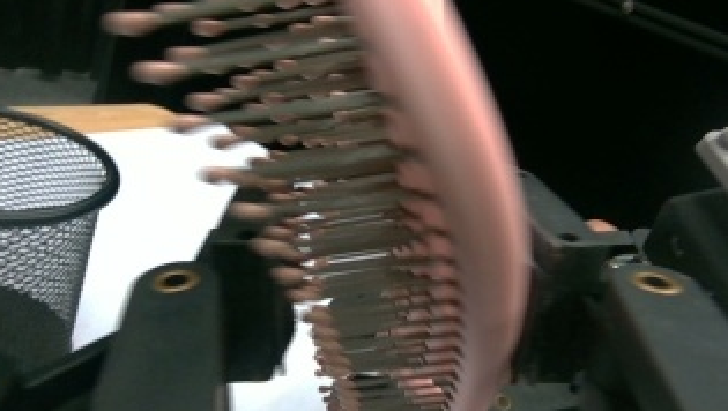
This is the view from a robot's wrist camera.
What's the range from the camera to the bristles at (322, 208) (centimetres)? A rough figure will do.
roughly 8 centimetres
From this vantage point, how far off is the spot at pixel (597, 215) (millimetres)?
roughly 1066 millimetres
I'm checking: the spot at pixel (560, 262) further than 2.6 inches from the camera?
yes
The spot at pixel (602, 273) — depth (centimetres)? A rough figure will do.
roughly 8 centimetres
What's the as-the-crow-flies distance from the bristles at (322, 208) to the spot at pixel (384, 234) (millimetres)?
roughly 11 millimetres
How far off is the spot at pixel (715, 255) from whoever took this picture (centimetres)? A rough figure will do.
roughly 14 centimetres
